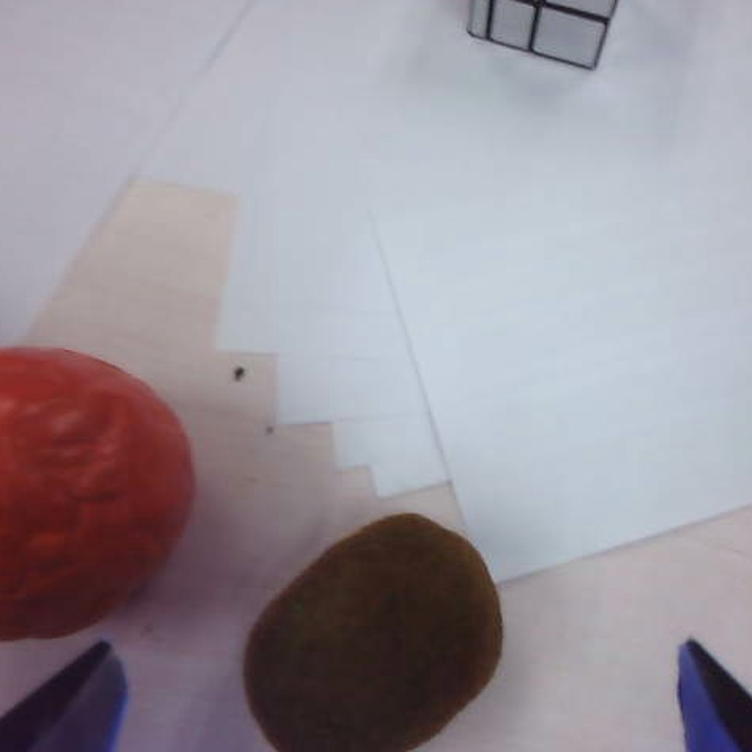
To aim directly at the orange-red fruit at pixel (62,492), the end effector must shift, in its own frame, down.
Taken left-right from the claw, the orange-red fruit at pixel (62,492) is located 84 mm to the left.
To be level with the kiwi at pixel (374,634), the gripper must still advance 54 mm.
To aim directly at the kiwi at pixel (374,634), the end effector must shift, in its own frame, down.
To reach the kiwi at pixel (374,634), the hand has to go left.
